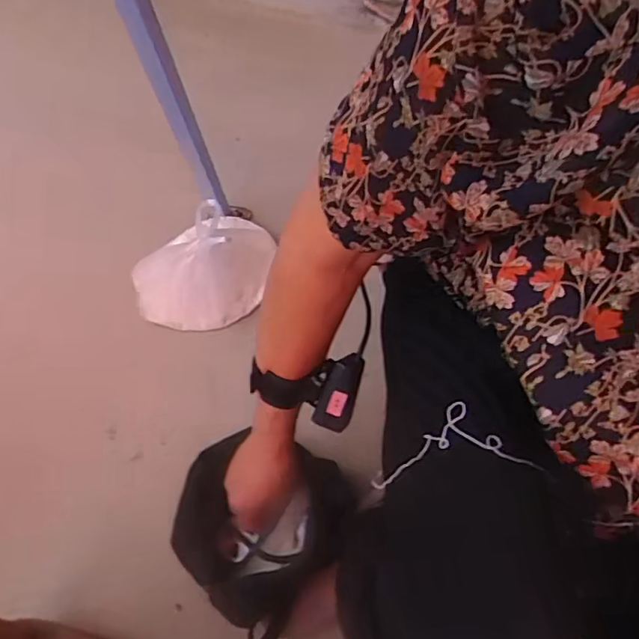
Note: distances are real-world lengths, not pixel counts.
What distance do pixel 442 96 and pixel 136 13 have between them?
0.415 meters

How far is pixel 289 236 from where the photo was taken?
0.397 m

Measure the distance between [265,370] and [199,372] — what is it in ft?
1.187

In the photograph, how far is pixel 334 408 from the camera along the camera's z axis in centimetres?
49.4

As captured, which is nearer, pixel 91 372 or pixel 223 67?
pixel 91 372

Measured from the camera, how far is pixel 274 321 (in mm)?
431

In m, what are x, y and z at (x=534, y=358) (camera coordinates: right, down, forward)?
(0.109, 0.020, 0.278)

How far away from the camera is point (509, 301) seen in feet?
0.941

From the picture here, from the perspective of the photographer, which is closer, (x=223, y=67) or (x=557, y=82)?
(x=557, y=82)

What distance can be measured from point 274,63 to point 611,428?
1.001 m

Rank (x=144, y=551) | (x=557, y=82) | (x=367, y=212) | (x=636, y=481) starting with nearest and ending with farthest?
(x=557, y=82)
(x=636, y=481)
(x=367, y=212)
(x=144, y=551)

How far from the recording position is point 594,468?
0.288m

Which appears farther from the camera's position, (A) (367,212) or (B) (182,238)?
(B) (182,238)

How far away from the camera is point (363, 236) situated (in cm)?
35.7

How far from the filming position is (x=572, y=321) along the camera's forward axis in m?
0.266

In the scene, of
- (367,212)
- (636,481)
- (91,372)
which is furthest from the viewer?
(91,372)

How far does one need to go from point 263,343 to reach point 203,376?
0.382 metres

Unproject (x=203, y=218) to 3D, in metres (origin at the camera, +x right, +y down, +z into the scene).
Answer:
(-0.186, -0.162, 0.880)

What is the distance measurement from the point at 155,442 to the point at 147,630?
238 mm

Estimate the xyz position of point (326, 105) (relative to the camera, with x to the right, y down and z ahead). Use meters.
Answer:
(0.014, -0.411, 1.049)

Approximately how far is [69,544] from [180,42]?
35.17 inches

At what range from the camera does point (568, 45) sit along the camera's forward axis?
7.99 inches

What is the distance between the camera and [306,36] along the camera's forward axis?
3.632 feet
